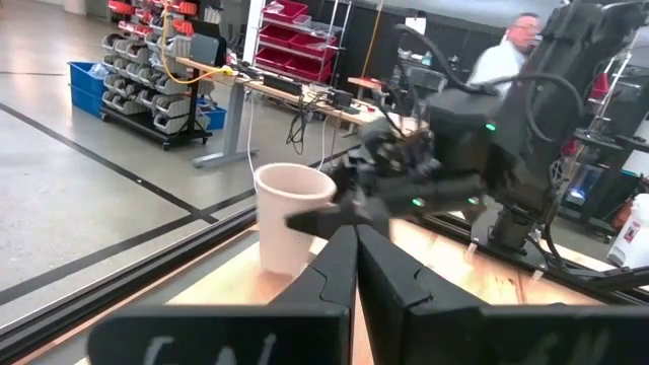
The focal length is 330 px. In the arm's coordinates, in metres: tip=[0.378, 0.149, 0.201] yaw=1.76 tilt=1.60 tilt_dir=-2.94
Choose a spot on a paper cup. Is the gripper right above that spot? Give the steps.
Paper cup: pixel (300, 180)
Going straight down, the gripper lands: below the picture
Error right in the picture ≈ -0.027 m
Error up in the picture ≈ 0.274 m
Picture right, in the arm's axes = (cos(yaw), sin(yaw)) = (cos(1.76), sin(1.76)) = (-0.188, 0.982)
Picture up, in the arm's axes = (-sin(yaw), cos(yaw)) = (-0.982, -0.188)
Move = error right * picture right + error up * picture up = -0.027 * (-0.188, 0.982) + 0.274 * (-0.982, -0.188) = (-0.264, -0.078) m
Target = tip + move = (0.378, 0.149) + (-0.264, -0.078) = (0.114, 0.071) m
Distance to move = sqrt((-0.264)^2 + (-0.078)^2) = 0.275 m
Lined up (within 0.02 m)? 0.275 >= 0.02, so no
